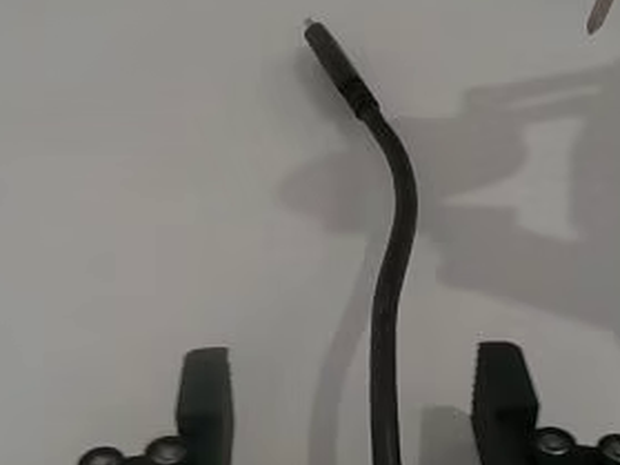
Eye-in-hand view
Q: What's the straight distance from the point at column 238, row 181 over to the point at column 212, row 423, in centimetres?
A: Around 10.9 cm, point to point.
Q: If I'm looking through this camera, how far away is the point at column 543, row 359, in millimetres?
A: Looks like 193 mm.
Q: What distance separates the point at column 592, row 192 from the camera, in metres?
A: Its depth is about 0.226 m.
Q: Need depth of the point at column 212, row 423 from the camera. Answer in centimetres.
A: Around 15.2 cm.
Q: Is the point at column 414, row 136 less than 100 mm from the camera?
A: no
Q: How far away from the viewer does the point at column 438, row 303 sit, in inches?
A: About 8.2 in.
